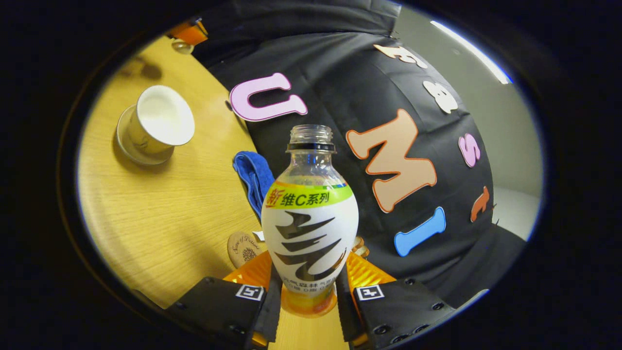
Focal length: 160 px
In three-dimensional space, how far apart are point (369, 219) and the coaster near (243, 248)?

My estimate is 0.449 m.

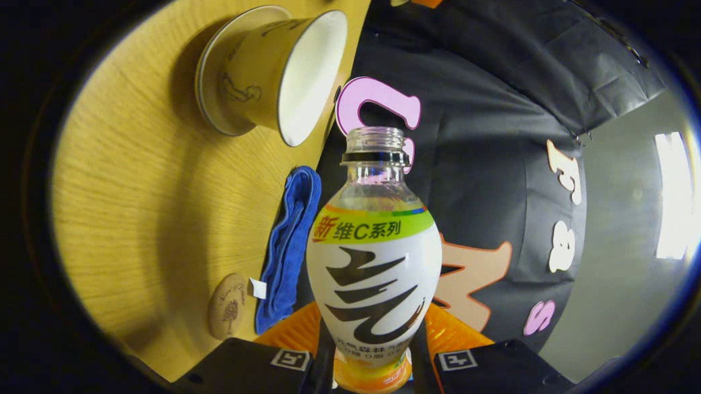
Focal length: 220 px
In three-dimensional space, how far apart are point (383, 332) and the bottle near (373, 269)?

My estimate is 0.035 m.

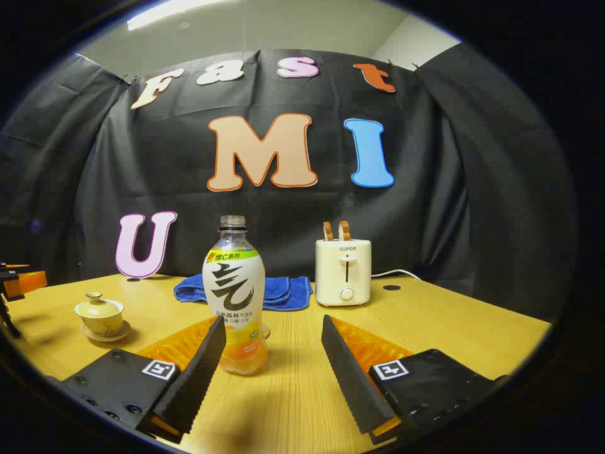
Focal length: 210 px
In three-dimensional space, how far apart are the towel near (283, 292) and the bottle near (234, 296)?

My estimate is 0.289 m.

